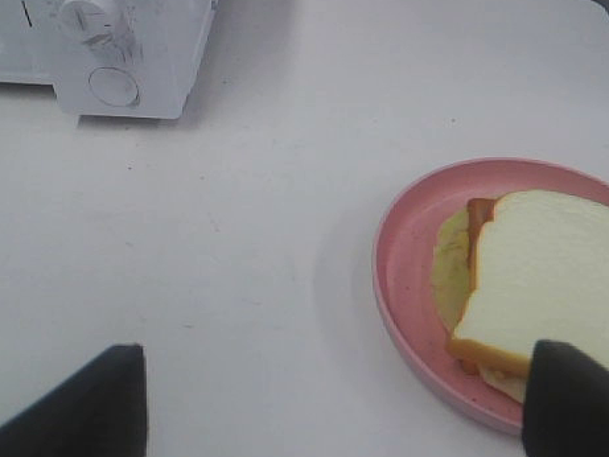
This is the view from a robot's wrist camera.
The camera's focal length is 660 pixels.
Give me the depth of the spot at pixel (x=167, y=48). A rough figure will do. approx. 0.47 m
Depth of the spot at pixel (x=219, y=330) from the viewer? A rough figure will do. approx. 0.42 m
Next, the distance between the spot at pixel (x=457, y=419) and the spot at pixel (x=219, y=330). A rough figure will do. approx. 0.15 m
